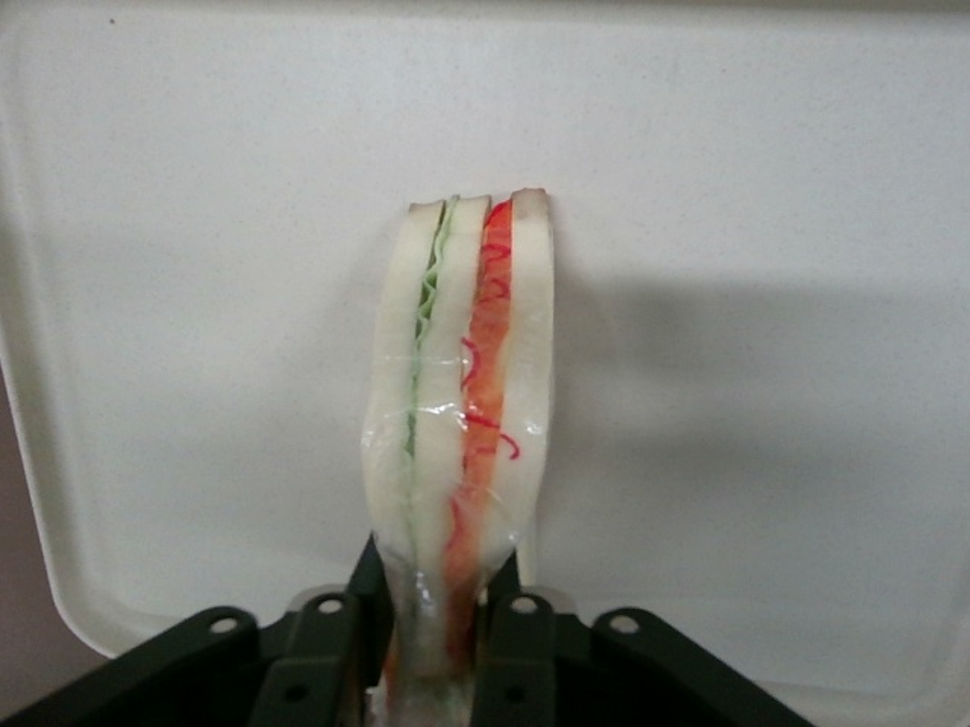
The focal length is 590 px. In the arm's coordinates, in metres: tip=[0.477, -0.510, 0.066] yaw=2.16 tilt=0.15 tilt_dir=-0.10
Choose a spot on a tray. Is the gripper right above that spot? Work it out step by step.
Tray: pixel (752, 165)
Going straight down, the gripper lands at: (445, 559)
Error right in the image ≈ 0.091 m
Error up in the image ≈ 0.106 m
Image right, in the arm's axes = (cos(yaw), sin(yaw)) = (cos(2.16), sin(2.16)) = (-0.556, 0.831)
Image up, in the arm's axes = (-sin(yaw), cos(yaw)) = (-0.831, -0.556)
Move = error right * image right + error up * image up = 0.091 * (-0.556, 0.831) + 0.106 * (-0.831, -0.556) = (-0.139, 0.017) m
New position = tip + move = (0.477, -0.510) + (-0.139, 0.017) = (0.338, -0.493) m
Distance to move = sqrt((-0.139)^2 + 0.017^2) = 0.140 m
Lined up (within 0.02 m)? 0.140 >= 0.02, so no
